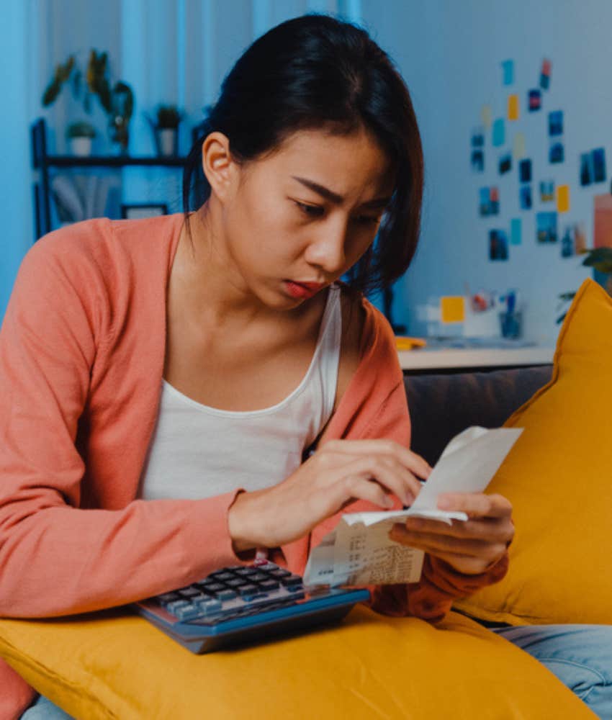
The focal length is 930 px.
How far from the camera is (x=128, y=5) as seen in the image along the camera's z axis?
11.3 ft

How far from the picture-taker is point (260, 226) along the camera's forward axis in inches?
36.4

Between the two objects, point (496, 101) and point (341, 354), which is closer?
point (341, 354)

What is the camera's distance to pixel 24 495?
805 millimetres

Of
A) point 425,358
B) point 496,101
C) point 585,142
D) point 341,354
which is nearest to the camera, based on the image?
point 341,354

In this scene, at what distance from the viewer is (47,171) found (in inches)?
129

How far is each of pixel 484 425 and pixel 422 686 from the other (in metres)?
0.79

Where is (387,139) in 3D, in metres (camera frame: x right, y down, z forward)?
(0.08, -0.22, 0.92)

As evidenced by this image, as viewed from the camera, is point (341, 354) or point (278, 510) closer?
point (278, 510)

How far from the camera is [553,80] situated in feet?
9.12

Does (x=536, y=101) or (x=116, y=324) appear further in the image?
(x=536, y=101)

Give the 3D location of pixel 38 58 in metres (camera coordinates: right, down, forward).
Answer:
(-0.94, -1.05, 3.25)

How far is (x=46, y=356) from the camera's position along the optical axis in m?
0.87

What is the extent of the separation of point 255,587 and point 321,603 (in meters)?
0.06

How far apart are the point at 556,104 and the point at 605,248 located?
0.86 metres

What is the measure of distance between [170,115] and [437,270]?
115 centimetres

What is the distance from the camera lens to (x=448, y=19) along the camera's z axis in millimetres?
3383

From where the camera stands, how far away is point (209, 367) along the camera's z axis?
105 centimetres

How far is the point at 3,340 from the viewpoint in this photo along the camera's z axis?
904 millimetres

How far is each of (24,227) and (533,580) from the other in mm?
2564

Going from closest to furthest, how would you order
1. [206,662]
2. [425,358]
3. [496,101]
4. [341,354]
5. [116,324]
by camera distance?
[206,662] < [116,324] < [341,354] < [425,358] < [496,101]

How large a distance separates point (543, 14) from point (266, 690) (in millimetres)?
2644

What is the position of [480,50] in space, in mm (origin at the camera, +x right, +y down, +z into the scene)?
(599, -1061, 3193)
